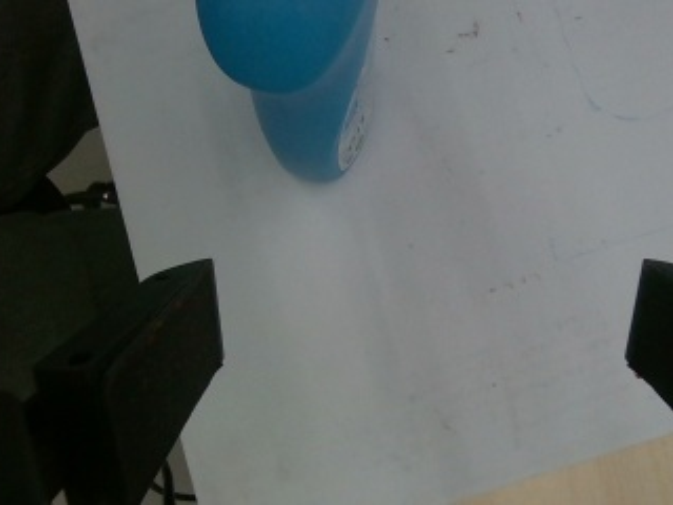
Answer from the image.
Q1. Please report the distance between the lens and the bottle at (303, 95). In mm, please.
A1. Approx. 157 mm

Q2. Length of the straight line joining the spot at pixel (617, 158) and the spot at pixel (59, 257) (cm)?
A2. Approx. 45.0 cm

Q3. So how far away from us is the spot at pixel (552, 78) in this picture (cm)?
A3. Approx. 28.1 cm

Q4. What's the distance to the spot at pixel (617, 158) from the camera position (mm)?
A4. Approx. 276 mm

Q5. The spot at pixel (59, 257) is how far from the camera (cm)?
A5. Approx. 42.2 cm

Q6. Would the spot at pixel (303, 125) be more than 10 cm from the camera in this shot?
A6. Yes

